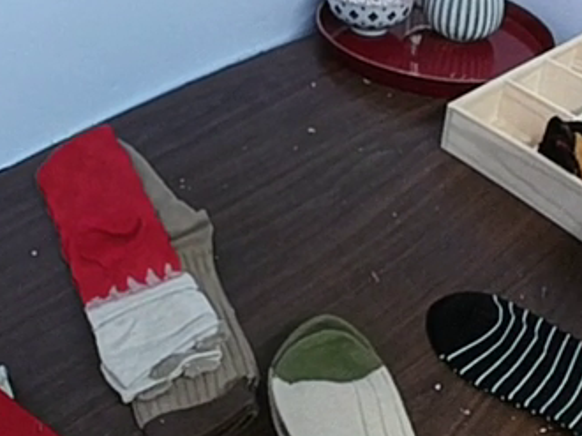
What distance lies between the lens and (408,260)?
0.447m

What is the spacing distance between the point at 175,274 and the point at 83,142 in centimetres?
18.5

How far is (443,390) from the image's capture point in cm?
36.3

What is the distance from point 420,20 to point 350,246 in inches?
15.59

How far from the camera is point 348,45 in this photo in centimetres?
69.8

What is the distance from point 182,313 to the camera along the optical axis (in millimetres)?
387

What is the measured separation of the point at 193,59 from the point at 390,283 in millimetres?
371

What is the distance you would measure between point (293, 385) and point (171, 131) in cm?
32.2

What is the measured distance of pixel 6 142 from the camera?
54.6 cm

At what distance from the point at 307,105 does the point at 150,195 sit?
20.7 cm

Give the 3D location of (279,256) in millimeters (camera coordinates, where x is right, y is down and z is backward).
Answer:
(-9, 30, -452)

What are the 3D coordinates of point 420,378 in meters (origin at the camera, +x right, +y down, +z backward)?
(0.085, 0.104, -0.371)

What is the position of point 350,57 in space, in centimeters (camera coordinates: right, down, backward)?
(6.5, -17.7, -63.9)

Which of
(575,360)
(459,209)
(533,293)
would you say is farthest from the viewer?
(459,209)

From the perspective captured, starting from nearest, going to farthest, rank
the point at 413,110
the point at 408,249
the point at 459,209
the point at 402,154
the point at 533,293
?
the point at 533,293
the point at 408,249
the point at 459,209
the point at 402,154
the point at 413,110

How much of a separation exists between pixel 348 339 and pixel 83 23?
1.309 feet

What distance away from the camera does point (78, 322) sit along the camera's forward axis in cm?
40.9

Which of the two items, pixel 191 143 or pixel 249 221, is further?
pixel 191 143

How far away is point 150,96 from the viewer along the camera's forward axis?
0.642 m

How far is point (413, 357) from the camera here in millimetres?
383

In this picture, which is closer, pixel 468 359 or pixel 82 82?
pixel 468 359

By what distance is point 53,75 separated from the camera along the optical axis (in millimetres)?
548

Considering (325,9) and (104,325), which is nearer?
(104,325)
